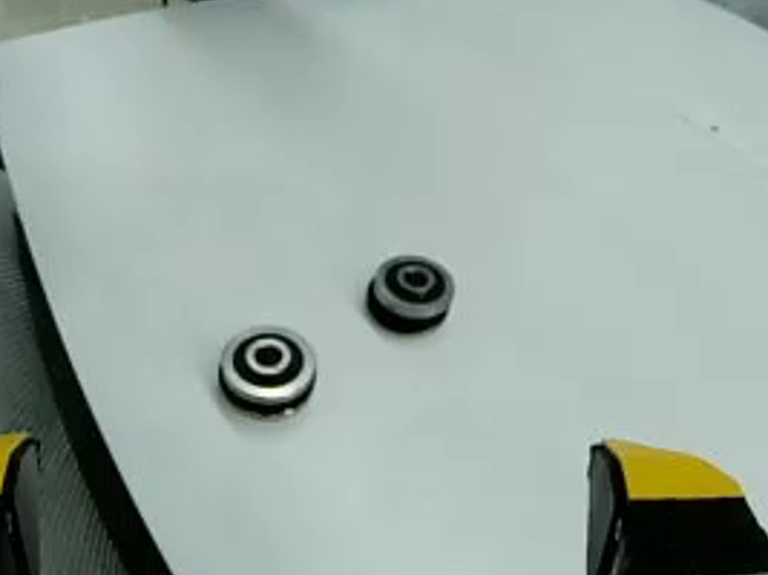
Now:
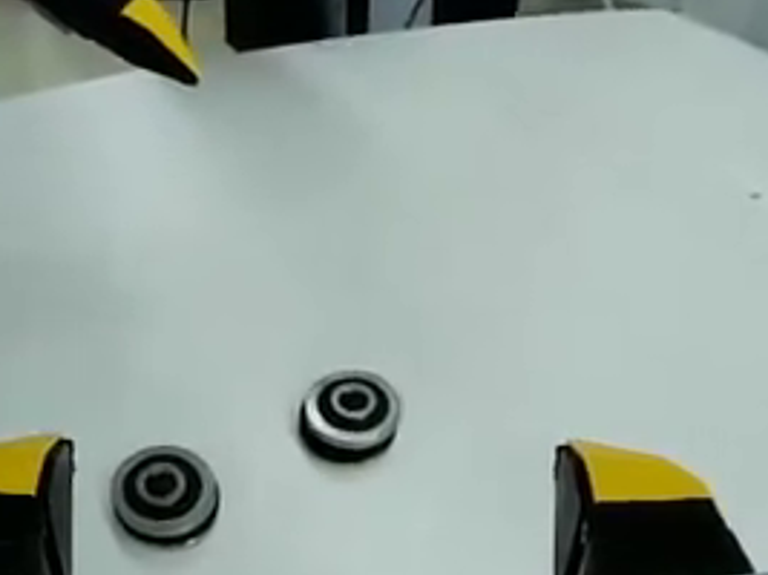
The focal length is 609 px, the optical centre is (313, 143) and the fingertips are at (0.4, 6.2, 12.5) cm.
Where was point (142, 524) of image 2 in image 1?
[247, 390]
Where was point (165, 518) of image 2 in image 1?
[269, 386]
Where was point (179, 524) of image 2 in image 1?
[282, 392]
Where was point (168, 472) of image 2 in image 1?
[273, 347]
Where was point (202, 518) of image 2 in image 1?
[302, 389]
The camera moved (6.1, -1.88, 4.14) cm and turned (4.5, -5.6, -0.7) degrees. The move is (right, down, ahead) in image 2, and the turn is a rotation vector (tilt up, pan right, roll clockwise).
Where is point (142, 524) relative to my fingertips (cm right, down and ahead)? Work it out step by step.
Same point in image 1: (247, 390)
Lens distortion: too large to triangulate
Estimated depth ~ 19.0 cm
Right of the camera ~ -6.4 cm
Down from the camera ~ 14.3 cm
From the fingertips = (right, down, depth) - fingertips = (-6.4, 14.3, 19.0) - (0.4, 6.2, 12.5) = (-6.8, 8.1, 6.5) cm
Would closing now pinch that exact spot? no
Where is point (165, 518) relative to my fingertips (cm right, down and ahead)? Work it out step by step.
Same point in image 1: (269, 386)
Lens distortion: too large to triangulate
Estimated depth ~ 19.3 cm
Right of the camera ~ -5.6 cm
Down from the camera ~ 14.1 cm
From the fingertips = (right, down, depth) - fingertips = (-5.6, 14.1, 19.3) - (0.4, 6.2, 12.5) = (-6.0, 7.9, 6.8) cm
Would closing now pinch that exact spot? no
